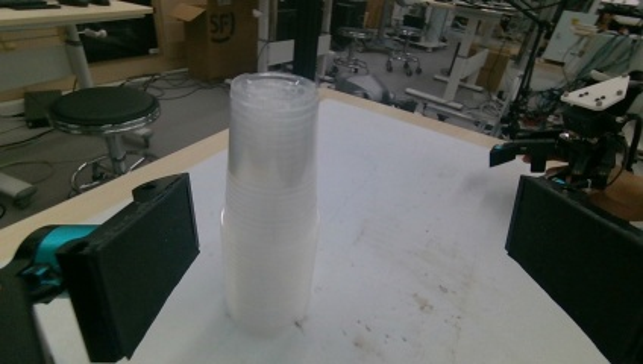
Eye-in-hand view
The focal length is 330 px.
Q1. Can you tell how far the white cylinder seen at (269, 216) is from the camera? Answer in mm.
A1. 200 mm

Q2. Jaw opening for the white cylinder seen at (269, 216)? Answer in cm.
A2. 5.8 cm

